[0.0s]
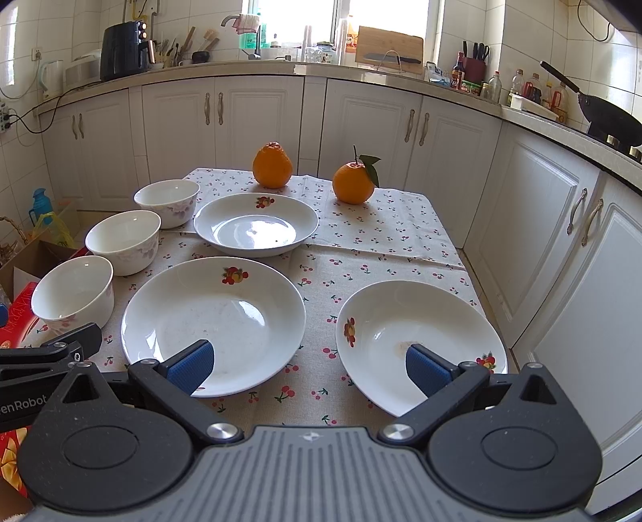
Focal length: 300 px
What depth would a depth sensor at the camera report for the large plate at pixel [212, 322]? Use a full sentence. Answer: The camera is 29.5 cm from the large plate at pixel [212, 322].
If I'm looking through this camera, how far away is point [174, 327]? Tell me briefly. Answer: I'd estimate 28.2 cm.
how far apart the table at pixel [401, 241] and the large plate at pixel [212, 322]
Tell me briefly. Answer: Roughly 32.7 cm in a straight line.
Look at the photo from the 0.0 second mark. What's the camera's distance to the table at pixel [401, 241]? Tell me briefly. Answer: 47.7 cm or so.
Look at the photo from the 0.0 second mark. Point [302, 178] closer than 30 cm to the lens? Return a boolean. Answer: False
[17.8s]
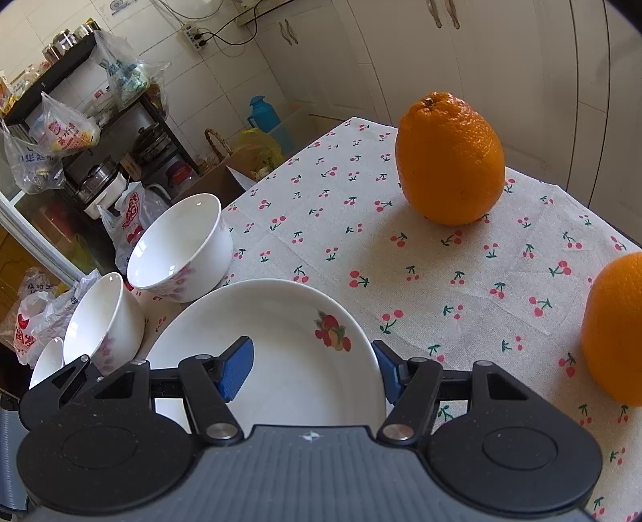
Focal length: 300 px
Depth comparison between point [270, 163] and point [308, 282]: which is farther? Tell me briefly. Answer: Point [270, 163] is the more distant one.
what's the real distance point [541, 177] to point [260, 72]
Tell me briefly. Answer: Approximately 153.3 cm.
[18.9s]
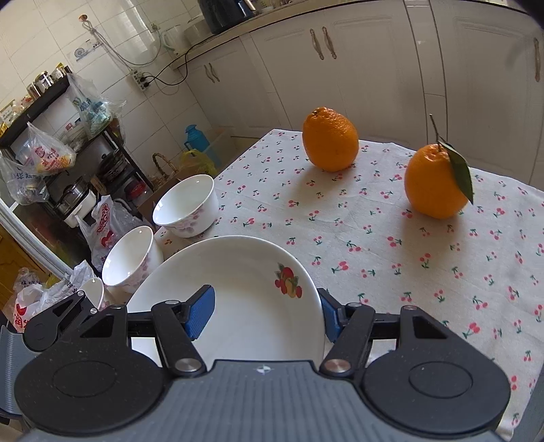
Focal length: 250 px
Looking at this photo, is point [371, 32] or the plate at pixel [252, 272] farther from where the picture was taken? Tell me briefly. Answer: Point [371, 32] is the farther one.
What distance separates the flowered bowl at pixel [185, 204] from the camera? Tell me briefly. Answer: 41.4 cm, roughly.
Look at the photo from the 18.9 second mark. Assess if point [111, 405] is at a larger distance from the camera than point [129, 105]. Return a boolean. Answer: False
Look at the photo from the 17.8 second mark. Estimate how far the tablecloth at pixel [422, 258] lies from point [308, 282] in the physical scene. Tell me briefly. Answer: Around 8.5 cm.
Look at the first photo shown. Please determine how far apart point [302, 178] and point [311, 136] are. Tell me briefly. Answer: Best guess: 58.6 cm.
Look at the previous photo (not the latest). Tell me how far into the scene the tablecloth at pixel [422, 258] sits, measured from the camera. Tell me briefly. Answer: Looks like 19.9 cm.
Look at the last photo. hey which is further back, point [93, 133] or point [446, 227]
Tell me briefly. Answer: Point [93, 133] is the farther one.
